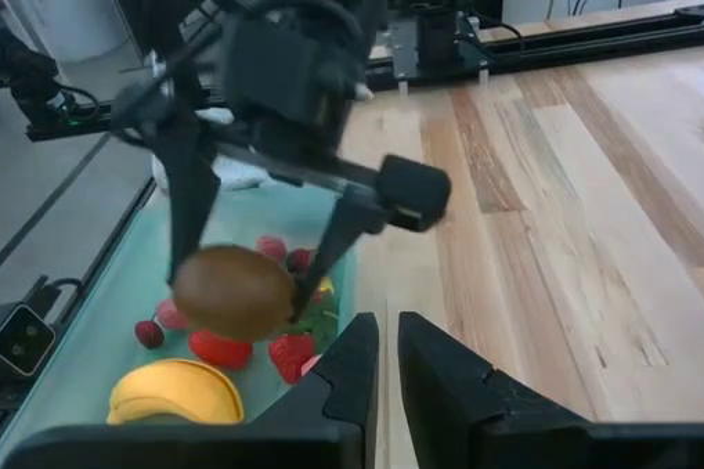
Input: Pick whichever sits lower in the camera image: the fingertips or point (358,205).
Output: The fingertips.
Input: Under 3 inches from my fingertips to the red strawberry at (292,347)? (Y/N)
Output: N.
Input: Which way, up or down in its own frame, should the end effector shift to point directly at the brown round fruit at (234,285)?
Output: Down.
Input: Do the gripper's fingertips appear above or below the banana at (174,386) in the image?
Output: Above.
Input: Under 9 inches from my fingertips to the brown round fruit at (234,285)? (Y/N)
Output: Y.
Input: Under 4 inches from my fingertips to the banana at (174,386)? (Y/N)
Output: N.
